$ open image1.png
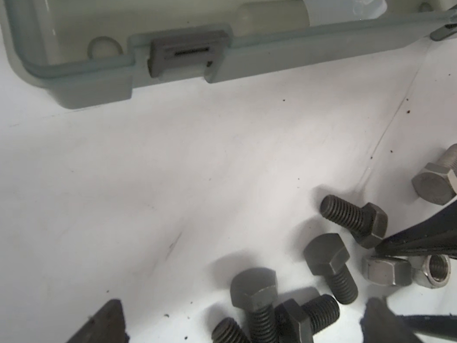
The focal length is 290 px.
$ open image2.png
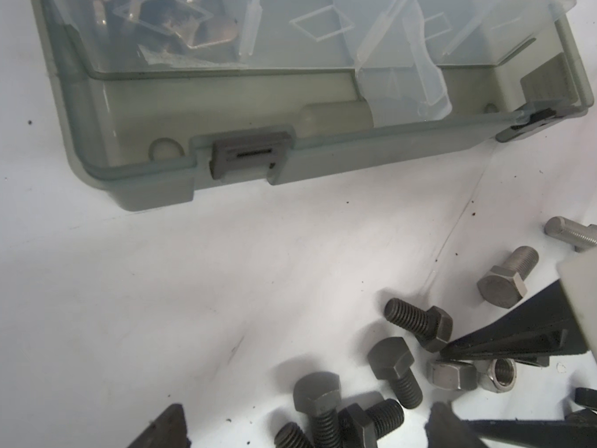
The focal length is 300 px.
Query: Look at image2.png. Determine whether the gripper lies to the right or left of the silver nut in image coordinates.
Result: left
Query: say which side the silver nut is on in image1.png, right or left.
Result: right
